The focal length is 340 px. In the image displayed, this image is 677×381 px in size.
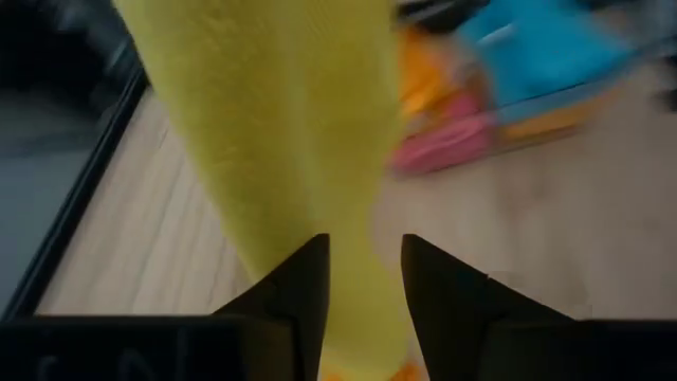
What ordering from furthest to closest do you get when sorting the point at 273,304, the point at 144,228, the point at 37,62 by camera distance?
the point at 37,62 → the point at 144,228 → the point at 273,304

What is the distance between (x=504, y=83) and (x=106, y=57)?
2591mm

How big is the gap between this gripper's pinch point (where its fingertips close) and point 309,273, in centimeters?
3.7

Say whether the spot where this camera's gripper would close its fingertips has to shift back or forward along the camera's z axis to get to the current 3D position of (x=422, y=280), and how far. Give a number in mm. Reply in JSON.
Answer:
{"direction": "back", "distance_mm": 24}

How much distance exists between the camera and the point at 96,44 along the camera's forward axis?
83.12 inches

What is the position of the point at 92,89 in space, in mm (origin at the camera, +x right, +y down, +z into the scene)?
(-1518, -638, 2070)

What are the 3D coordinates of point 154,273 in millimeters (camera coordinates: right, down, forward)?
(-210, 90, 384)

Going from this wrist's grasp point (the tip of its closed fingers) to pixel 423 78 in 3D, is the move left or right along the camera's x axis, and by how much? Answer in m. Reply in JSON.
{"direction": "right", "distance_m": 0.071}

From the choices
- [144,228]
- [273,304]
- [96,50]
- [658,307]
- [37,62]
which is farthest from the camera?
[96,50]

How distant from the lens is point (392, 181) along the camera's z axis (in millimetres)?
380

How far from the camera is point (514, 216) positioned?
1.084ft

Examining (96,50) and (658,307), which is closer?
(658,307)

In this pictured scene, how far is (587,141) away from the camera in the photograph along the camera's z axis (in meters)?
0.356

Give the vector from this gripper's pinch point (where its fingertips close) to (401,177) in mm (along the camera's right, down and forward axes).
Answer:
(57, -37, 272)

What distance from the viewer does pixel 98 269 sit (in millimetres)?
403

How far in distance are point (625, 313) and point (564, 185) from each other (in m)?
0.123

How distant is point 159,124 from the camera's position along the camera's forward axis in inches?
20.64

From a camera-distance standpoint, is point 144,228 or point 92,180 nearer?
point 144,228

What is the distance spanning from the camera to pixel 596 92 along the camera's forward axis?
31.1cm

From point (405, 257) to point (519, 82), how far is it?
299 millimetres

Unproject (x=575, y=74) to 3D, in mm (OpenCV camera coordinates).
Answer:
(208, -106, 301)

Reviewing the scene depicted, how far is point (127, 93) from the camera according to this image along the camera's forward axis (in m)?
0.561

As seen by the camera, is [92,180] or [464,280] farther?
[92,180]

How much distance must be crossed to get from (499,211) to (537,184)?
50 mm

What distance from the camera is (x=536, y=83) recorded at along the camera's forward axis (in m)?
0.315

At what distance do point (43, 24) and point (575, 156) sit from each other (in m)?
2.514

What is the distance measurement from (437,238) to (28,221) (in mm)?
533
